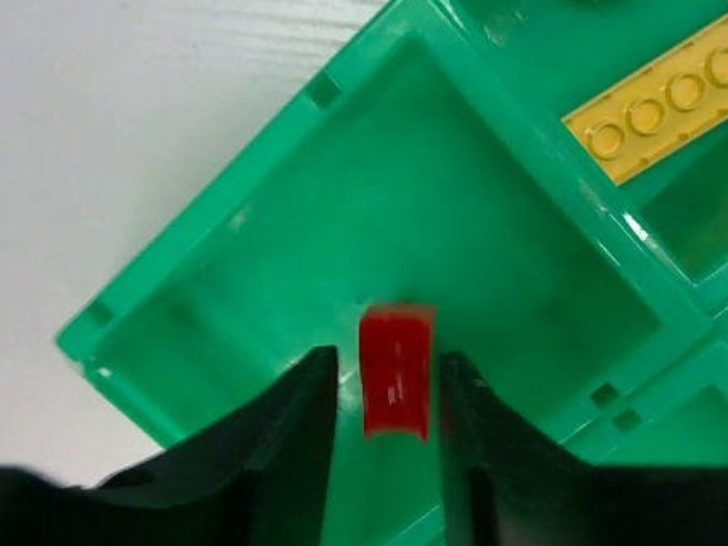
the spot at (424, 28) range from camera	15.4 centimetres
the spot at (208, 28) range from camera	24.2 centimetres
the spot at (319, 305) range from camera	25.7 centimetres
